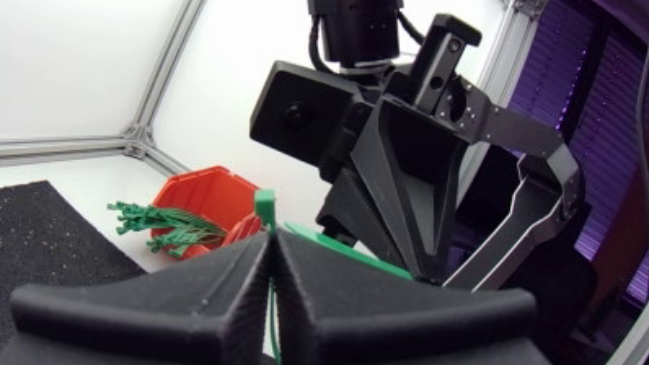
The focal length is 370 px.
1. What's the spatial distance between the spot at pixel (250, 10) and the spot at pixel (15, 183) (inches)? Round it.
Approximately 25 inches.
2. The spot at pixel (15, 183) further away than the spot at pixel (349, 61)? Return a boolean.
True
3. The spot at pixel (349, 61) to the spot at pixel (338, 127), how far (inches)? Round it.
Approximately 3 inches.
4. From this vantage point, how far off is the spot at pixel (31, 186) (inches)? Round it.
Approximately 19 inches.
